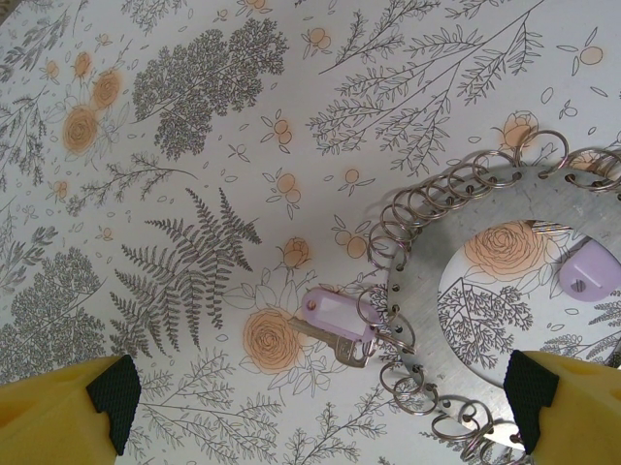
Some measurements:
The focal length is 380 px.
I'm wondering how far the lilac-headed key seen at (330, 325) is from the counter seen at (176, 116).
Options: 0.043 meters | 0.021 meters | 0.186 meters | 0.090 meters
0.186 meters
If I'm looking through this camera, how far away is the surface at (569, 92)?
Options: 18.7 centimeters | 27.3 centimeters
18.7 centimeters
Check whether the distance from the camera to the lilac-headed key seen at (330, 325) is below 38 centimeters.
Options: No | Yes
Yes
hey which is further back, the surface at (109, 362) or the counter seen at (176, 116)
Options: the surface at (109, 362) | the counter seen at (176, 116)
the counter seen at (176, 116)
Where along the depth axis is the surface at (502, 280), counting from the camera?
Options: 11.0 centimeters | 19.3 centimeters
19.3 centimeters
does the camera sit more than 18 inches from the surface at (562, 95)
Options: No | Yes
No
